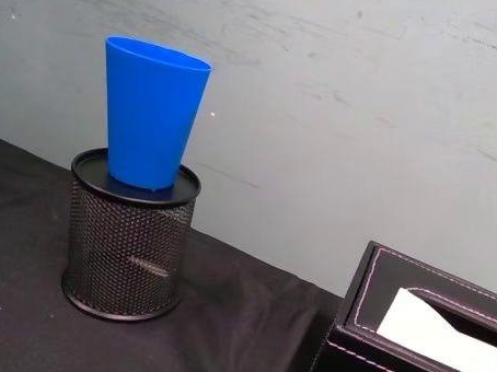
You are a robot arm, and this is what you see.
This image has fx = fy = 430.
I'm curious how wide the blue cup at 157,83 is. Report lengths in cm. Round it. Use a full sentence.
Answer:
A grasp on the blue cup at 157,83 requires a jaw opening of about 5 centimeters.
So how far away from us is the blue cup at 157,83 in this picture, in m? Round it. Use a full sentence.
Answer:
Along the camera's viewing axis, the blue cup at 157,83 is 0.24 meters out.
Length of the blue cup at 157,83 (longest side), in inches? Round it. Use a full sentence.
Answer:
Judging from the image, the blue cup at 157,83 is about 4 inches long.
